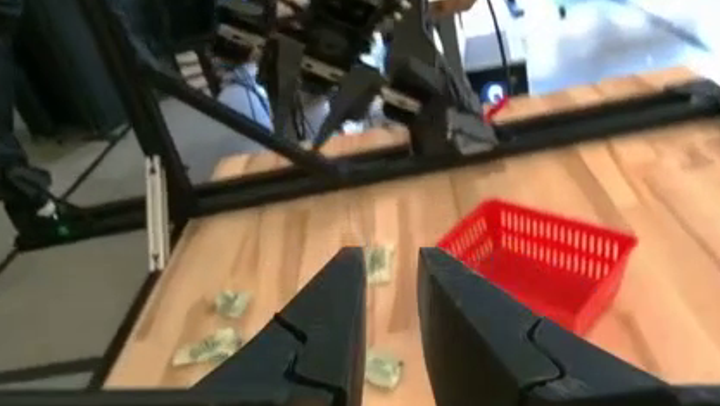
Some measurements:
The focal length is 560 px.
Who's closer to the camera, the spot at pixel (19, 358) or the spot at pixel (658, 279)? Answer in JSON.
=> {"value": "spot at pixel (658, 279)"}
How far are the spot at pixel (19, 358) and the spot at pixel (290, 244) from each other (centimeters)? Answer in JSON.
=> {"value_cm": 182.8}
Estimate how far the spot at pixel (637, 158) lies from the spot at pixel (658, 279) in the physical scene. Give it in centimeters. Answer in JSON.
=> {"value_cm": 21.6}
